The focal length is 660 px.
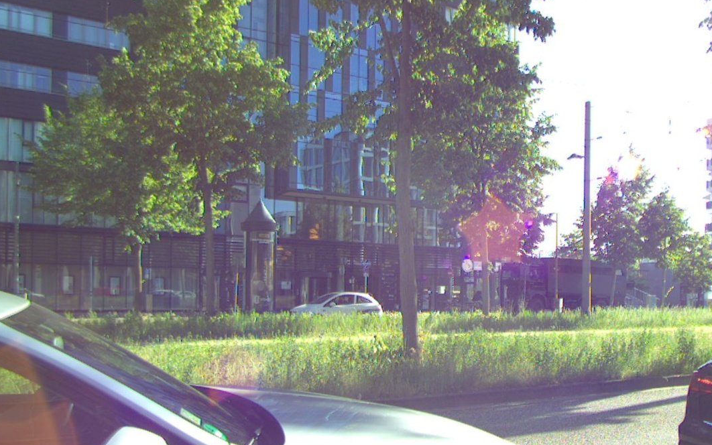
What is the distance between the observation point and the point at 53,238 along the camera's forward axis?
133 feet

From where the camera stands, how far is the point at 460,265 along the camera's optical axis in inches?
2106

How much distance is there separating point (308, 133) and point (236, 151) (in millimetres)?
10657

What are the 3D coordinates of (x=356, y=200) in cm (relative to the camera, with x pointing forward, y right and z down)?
(5302, 10, -162)

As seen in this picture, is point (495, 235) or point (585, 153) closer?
point (585, 153)

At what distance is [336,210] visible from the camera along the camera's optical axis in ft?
163

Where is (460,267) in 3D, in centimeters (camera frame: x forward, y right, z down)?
(5392, 866, 359)

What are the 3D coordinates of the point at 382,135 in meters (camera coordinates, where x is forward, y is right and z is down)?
(9.01, 0.36, -1.11)

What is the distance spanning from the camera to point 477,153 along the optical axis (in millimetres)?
23354

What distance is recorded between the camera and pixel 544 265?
43.4 m

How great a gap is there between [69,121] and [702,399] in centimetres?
2793

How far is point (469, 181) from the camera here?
21.4 metres

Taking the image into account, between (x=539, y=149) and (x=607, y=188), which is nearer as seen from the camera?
(x=539, y=149)

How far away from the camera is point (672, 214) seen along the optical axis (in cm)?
2826

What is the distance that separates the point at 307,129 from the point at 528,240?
31646mm

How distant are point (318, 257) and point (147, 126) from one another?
2962 centimetres

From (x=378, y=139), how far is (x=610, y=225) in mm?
36387

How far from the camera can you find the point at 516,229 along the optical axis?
36.5 m

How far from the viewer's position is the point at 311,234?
1891 inches

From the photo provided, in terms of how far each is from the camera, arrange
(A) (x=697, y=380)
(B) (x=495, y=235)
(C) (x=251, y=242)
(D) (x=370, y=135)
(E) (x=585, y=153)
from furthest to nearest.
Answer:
(B) (x=495, y=235), (C) (x=251, y=242), (E) (x=585, y=153), (D) (x=370, y=135), (A) (x=697, y=380)

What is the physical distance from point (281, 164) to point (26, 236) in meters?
25.2

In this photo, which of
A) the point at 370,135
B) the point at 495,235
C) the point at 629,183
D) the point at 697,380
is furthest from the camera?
the point at 629,183
